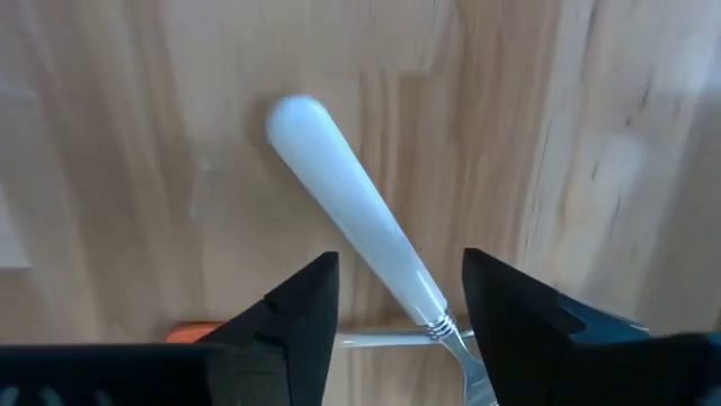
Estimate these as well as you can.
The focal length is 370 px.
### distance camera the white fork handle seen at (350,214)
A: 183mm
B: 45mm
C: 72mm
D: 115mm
D

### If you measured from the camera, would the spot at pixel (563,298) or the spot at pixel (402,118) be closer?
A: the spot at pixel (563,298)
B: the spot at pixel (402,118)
A

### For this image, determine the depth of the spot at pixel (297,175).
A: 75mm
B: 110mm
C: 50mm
B

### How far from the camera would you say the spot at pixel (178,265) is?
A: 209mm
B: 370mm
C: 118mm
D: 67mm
C

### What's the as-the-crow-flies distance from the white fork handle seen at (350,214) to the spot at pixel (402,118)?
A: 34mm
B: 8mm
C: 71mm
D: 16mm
A

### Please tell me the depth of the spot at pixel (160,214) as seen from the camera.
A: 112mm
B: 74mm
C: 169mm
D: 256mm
A

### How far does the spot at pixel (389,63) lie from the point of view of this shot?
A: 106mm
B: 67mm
A

